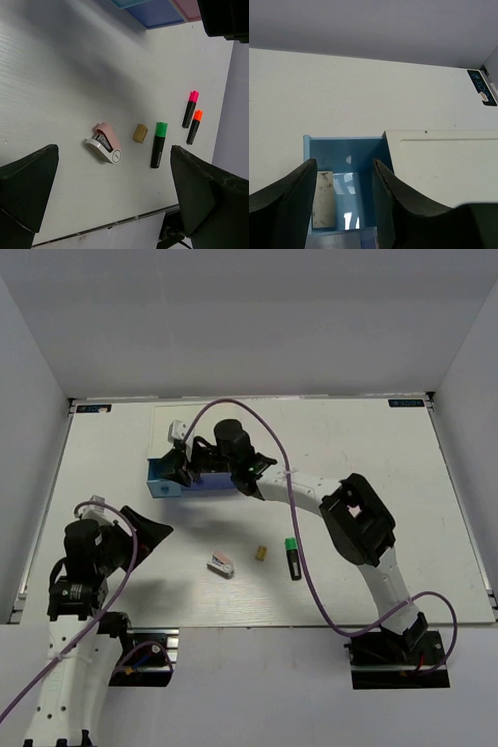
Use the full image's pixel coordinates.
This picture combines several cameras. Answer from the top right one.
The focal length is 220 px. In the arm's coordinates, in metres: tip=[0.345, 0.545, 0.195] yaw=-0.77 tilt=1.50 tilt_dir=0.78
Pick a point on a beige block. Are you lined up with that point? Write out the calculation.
Beige block: at (323, 199)
Spot straight below the gripper: (330, 202)
Gap right in the image ≈ -0.007 m
Gap up in the image ≈ 0.002 m
Image right, in the arm's axes = (cos(yaw), sin(yaw)) = (cos(-0.77), sin(-0.77)) = (0.718, -0.696)
Image up, in the arm's axes = (-sin(yaw), cos(yaw)) = (0.696, 0.718)
Move = gap right × image right + gap up × image up = -0.007 × (0.718, -0.696) + 0.002 × (0.696, 0.718) = (-0.004, 0.006) m
Target = tip + move = (0.345, 0.545) + (-0.004, 0.006) = (0.341, 0.551) m
Distance to move = √((-0.004)² + 0.006²) = 0.007 m
Lined up (within 0.02 m)? 0.007 < 0.02, so yes
